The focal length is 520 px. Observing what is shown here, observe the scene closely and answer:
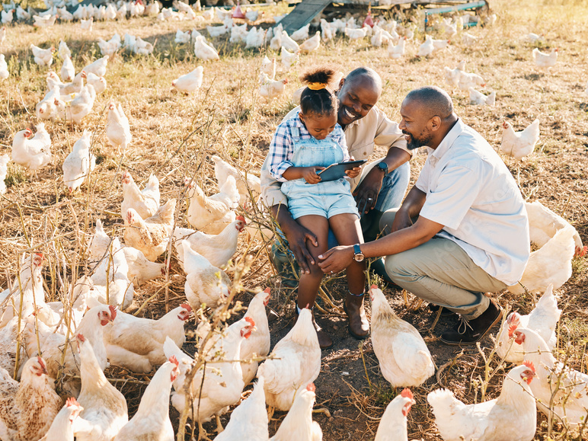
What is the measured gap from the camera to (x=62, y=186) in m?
4.74

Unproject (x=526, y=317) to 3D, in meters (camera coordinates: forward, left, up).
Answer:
(2.73, -1.22, -0.51)

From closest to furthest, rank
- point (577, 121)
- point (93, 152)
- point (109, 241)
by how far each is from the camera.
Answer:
point (109, 241) < point (93, 152) < point (577, 121)

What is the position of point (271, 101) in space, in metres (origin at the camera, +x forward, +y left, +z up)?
(7.07, 0.31, 1.63)

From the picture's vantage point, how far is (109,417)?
2162 millimetres

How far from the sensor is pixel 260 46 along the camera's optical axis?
10350mm

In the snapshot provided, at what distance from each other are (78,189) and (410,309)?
10.1 feet

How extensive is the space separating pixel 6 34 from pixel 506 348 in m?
12.3

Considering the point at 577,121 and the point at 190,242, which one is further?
the point at 577,121

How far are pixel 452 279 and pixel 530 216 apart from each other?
4.17 feet

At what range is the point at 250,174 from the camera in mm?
4469

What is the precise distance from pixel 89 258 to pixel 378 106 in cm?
456

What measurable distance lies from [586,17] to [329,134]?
15622mm

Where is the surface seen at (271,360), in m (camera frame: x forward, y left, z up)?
(2.39, 0.10, -0.64)

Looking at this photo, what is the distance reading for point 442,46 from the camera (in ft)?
33.9

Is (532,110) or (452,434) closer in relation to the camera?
(452,434)

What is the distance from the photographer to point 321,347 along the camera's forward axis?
2959 mm

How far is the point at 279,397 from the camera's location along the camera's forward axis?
2438 millimetres

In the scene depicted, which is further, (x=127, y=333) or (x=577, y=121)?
(x=577, y=121)

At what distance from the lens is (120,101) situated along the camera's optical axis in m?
6.88

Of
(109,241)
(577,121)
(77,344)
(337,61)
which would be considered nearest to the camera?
(77,344)

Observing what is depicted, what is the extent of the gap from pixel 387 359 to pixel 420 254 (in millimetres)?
634

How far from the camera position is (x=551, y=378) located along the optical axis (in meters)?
2.32
